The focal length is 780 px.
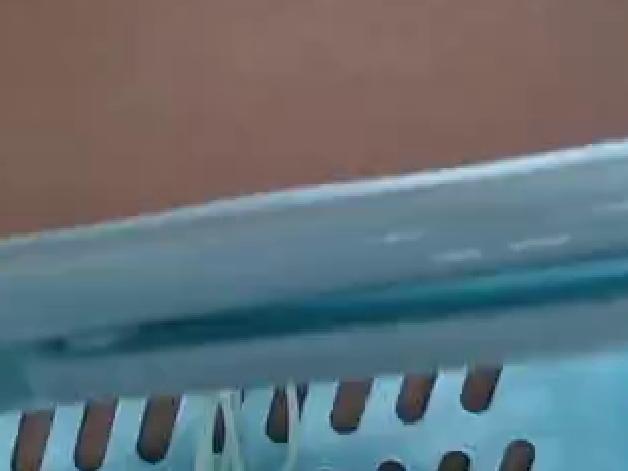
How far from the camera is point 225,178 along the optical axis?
0.822ft

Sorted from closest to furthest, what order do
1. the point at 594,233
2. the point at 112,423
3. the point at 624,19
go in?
the point at 594,233
the point at 624,19
the point at 112,423

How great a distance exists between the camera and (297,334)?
0.08 metres

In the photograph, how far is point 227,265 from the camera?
0.08 metres

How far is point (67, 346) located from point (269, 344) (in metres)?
0.02

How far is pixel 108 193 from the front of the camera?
0.25 meters

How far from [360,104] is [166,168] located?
6.5 cm

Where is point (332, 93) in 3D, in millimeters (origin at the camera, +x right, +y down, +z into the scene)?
(6, -44, 247)

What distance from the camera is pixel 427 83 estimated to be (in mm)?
245

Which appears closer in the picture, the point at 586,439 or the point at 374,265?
the point at 374,265

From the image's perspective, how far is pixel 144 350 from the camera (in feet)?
0.27

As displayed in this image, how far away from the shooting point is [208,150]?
250 millimetres

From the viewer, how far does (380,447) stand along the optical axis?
0.26 metres

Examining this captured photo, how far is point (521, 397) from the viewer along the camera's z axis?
0.845 ft

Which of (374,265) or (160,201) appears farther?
(160,201)

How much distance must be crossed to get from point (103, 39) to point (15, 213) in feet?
0.20

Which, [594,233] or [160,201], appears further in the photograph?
[160,201]

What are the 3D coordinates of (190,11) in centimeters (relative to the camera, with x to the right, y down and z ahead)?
(-3.8, -6.9, 24.5)

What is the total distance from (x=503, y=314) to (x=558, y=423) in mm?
197

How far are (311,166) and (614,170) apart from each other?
0.574ft

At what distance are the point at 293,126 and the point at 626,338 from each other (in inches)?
7.06

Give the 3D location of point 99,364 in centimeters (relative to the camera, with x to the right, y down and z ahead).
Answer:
(-2.3, 1.4, 8.3)

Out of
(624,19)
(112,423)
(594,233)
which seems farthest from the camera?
(112,423)
